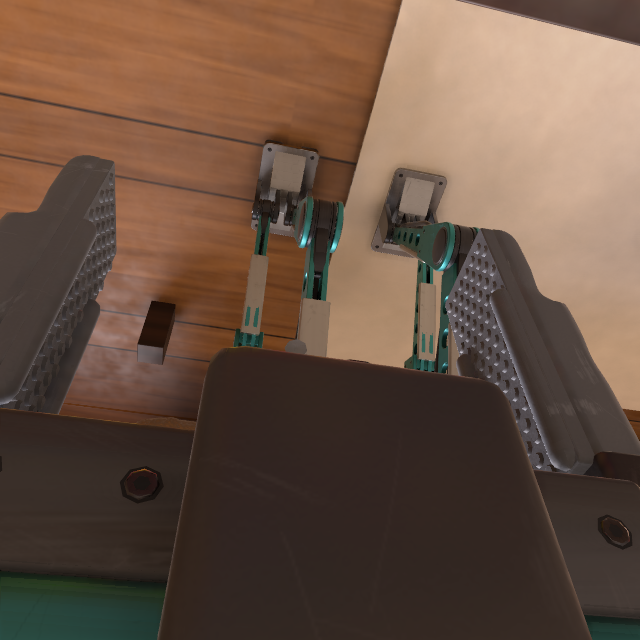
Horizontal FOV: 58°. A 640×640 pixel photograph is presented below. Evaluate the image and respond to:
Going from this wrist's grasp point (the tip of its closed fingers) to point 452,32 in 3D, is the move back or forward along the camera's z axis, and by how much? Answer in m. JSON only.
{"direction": "forward", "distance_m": 0.872}

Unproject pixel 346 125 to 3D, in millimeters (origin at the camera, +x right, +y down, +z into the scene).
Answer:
(53, -391, 1154)

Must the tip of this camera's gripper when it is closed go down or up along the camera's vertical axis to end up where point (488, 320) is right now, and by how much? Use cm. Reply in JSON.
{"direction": "down", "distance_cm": 2.2}

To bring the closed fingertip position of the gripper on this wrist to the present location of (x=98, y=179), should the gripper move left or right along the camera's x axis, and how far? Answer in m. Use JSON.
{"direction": "left", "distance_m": 0.045}

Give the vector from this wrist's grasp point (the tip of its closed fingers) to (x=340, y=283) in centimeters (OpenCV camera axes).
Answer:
(5.6, -6.7, 124.0)

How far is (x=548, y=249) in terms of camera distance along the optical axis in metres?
1.339

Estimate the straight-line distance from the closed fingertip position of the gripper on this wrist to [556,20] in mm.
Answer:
255

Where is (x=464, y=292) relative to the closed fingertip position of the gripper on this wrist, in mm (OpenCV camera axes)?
(46, 14, 0)

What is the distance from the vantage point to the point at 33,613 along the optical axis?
0.054 m

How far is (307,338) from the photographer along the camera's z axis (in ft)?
2.361

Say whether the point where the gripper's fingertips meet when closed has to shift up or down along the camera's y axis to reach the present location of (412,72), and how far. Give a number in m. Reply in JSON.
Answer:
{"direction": "up", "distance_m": 0.440}

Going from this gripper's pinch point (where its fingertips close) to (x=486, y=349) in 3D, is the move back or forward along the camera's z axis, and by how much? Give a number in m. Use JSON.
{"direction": "back", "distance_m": 0.018}

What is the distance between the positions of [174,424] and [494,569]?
1.356m

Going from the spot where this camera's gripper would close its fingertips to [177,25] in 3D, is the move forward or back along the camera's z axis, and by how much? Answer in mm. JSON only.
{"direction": "forward", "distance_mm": 872}

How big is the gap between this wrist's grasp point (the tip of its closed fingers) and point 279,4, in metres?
1.007

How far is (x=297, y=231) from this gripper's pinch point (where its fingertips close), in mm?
712

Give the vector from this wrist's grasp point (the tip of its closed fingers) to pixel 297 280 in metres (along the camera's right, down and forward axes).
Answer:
(-0.049, -0.075, 1.251)

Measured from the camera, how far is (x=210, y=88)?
43.40 inches

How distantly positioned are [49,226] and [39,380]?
0.100 feet

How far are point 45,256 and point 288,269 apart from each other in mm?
1282
